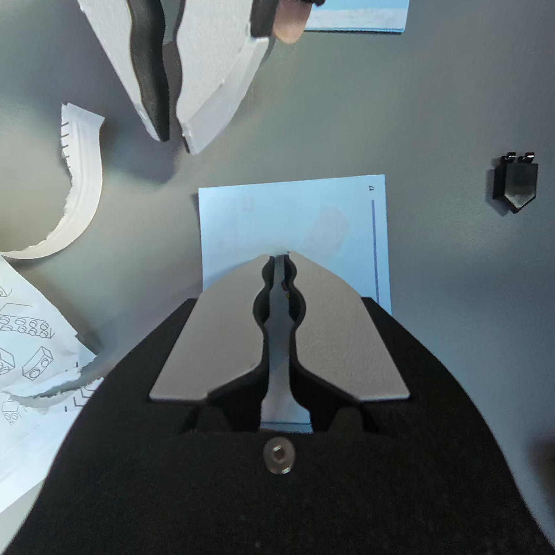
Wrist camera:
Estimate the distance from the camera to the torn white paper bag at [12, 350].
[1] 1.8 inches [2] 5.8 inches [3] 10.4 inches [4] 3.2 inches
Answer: [2]
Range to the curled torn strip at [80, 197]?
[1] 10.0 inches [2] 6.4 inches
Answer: [2]
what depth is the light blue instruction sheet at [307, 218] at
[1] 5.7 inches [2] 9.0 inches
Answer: [1]
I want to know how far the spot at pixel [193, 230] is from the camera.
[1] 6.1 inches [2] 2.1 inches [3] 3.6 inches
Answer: [1]
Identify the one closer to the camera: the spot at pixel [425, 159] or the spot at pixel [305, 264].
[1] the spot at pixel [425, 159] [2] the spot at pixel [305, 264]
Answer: [2]
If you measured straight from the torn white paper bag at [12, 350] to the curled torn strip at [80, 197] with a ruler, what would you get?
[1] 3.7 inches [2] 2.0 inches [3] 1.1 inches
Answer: [1]
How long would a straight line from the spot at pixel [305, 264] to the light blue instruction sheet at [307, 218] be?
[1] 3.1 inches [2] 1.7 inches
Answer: [2]
